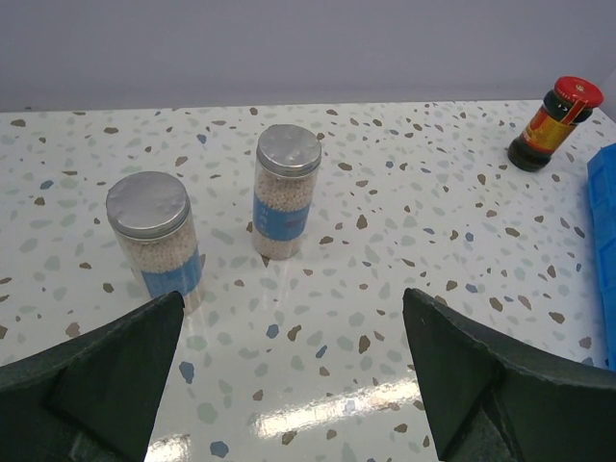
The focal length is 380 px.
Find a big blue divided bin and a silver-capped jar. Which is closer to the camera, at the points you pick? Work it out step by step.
Big blue divided bin: pixel (602, 167), depth ≈ 56.4 cm
Silver-capped jar: pixel (287, 148), depth ≈ 33.0 cm
Comparison: 33.0 < 56.4
Closer: silver-capped jar
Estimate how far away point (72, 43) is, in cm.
49.4
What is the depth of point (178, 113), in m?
0.56
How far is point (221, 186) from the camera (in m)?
0.49
